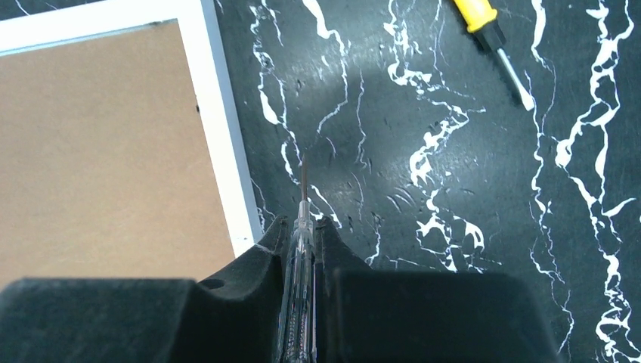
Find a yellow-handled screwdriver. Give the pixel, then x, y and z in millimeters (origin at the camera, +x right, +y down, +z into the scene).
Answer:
(492, 38), at (112, -96, 212)

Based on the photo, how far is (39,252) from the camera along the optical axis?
0.942 ft

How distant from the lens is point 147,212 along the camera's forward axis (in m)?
0.267

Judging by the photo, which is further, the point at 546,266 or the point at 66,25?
the point at 546,266

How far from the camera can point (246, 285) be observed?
0.236ft

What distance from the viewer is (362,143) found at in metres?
0.255

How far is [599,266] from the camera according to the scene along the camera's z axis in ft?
0.881

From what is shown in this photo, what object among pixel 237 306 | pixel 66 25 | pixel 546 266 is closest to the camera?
pixel 237 306

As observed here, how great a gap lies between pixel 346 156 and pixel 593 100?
0.594 feet

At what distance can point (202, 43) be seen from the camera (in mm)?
219

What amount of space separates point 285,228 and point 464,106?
182 millimetres

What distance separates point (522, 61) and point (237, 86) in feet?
0.679

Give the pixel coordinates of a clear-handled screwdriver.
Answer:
(302, 228)

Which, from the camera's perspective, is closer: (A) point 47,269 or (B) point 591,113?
(B) point 591,113

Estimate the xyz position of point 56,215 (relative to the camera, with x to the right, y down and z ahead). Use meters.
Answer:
(-0.225, 0.026, 0.275)

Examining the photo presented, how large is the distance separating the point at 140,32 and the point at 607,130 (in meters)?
0.343

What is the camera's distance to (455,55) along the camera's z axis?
231 mm

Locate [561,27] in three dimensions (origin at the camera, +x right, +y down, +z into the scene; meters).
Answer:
(0.163, -0.107, 0.220)

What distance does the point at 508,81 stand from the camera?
0.764ft
